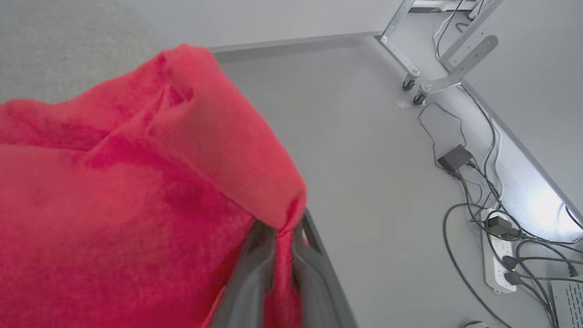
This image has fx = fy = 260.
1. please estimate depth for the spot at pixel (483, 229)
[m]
0.532 m
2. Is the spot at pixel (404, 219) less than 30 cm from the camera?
no
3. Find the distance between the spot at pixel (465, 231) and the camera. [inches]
20.4 in
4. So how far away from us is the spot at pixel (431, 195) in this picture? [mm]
559 mm
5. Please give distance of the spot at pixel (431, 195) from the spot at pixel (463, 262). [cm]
13.8 cm
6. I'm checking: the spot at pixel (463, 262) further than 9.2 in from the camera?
yes
